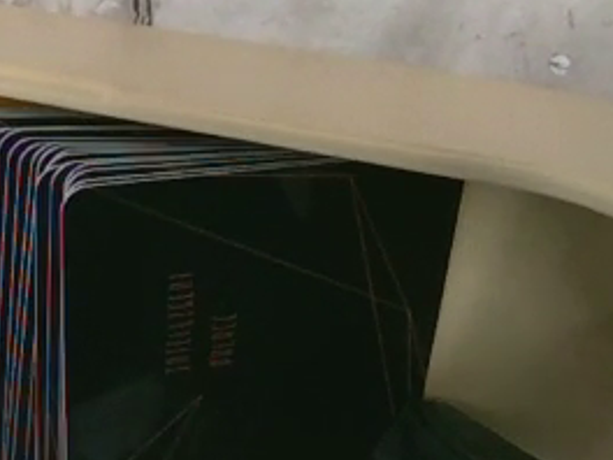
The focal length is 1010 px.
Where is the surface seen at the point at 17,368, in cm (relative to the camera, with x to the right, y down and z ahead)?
(-3.6, 1.7, 12.0)

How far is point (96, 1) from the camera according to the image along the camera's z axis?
0.506ft

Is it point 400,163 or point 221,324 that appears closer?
point 400,163

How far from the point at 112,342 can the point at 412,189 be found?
0.042 metres

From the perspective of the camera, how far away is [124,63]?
12.2 cm

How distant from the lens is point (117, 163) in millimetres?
112

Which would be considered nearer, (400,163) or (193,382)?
(400,163)

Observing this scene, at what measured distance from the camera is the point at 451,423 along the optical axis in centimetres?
13.7

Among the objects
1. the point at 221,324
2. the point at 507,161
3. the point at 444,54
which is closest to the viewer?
the point at 507,161

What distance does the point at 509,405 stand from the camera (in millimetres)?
154

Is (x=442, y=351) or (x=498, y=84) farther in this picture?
(x=442, y=351)

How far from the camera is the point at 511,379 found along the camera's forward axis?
153mm

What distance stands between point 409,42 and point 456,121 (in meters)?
0.035

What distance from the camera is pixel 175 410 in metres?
0.124

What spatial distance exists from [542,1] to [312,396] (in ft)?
0.192

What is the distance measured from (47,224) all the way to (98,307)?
0.038 feet

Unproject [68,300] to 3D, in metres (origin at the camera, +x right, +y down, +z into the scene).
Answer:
(-0.027, 0.008, 0.112)

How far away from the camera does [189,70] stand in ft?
0.401

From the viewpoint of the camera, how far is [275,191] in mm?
118

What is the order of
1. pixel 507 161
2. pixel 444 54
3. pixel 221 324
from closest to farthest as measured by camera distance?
pixel 507 161, pixel 221 324, pixel 444 54

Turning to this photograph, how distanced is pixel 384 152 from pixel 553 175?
0.016 metres

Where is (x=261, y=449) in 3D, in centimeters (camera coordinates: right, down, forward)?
(-0.6, 2.9, 13.1)

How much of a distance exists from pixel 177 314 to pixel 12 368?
0.022m
